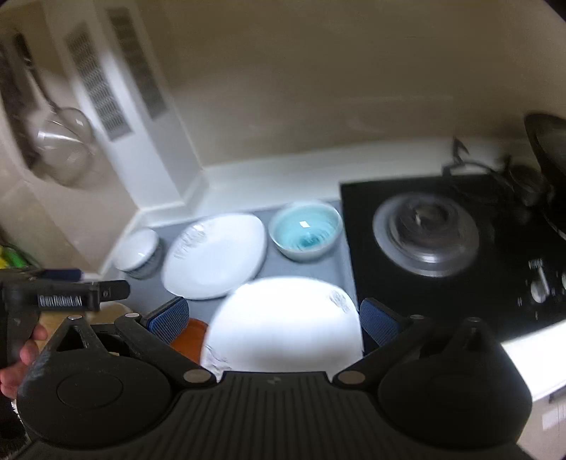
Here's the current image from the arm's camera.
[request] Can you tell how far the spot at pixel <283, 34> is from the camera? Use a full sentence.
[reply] Relative to the camera, the spot at pixel <283, 34> sits at a depth of 43.7 cm.
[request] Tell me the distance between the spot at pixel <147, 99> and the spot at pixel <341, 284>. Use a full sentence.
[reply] The vector from the spot at pixel <147, 99> to the spot at pixel <341, 284> has a length of 55.0 cm.
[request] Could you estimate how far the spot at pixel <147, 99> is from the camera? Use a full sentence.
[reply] Looking through the camera, the spot at pixel <147, 99> is about 48.1 cm away.
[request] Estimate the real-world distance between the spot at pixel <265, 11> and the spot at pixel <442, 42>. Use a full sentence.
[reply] Going straight from the spot at pixel <265, 11> to the spot at pixel <442, 42> covers 39.7 cm.
